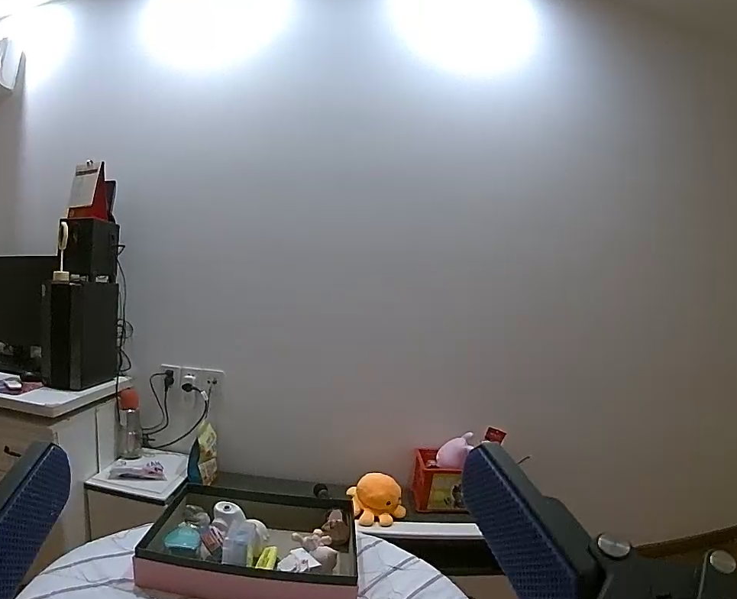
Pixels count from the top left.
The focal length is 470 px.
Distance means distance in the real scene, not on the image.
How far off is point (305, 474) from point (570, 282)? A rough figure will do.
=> 1.2 metres or so.
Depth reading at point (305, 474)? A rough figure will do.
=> 1.7 metres or so.
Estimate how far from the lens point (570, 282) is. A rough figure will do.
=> 1.7 metres, roughly.
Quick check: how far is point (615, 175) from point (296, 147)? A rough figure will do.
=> It's about 1.3 metres.
